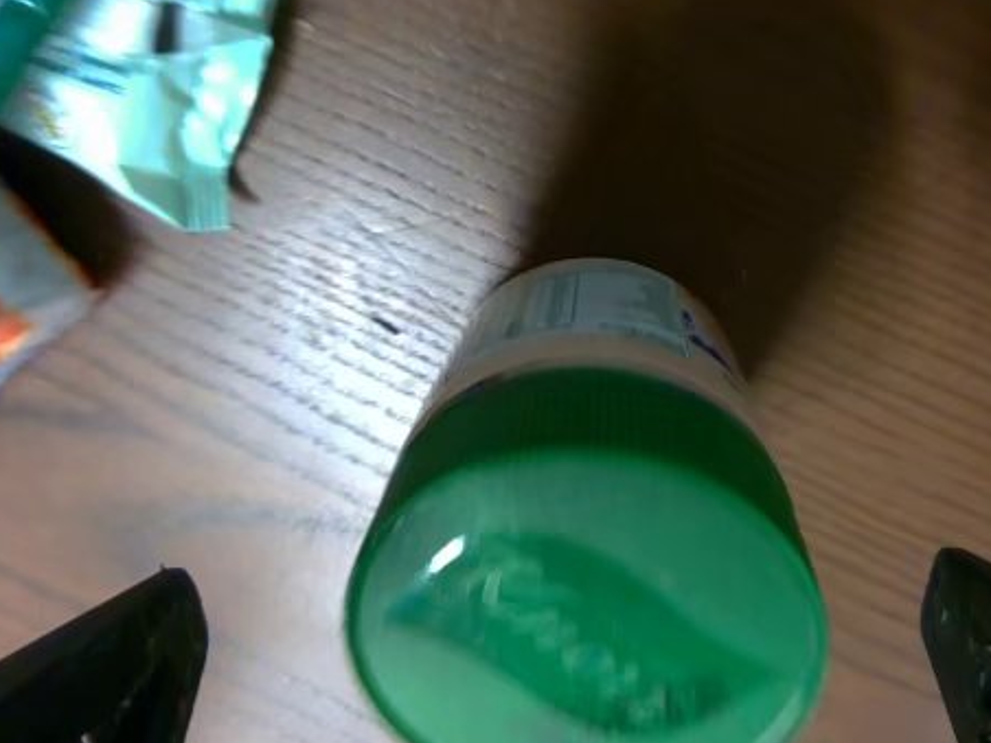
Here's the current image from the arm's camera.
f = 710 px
Once the picture is given a quarter turn to the right, is the pale green plastic packet at (139, 106) positioned lower or higher than the green-lidded jar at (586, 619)?
[A] lower [B] higher

[B]

Would the right arm have the shorter reach to the pale green plastic packet at (139, 106), if arms stood at the photo's left and right edges?
[A] no [B] yes

[A]

Plotting raw top-origin pixel (x, y) centers on a standard y-up chart, which point sits nearer the chart's top, the green-lidded jar or the pale green plastic packet at (139, 106)?
[A] the green-lidded jar [B] the pale green plastic packet

[A]

A horizontal line sweeps down the photo from the top edge. Which of the green-lidded jar or the pale green plastic packet at (139, 106) does it touch first?
[A] the green-lidded jar [B] the pale green plastic packet

[B]

In a depth map from this camera where larger values mean farther, would the pale green plastic packet at (139, 106) have a larger value than the green-lidded jar?
[A] yes [B] no

[A]

If depth keying removed only the more distant of the green-lidded jar and the pale green plastic packet at (139, 106), would the pale green plastic packet at (139, 106) disappear from the picture?
[A] yes [B] no

[A]

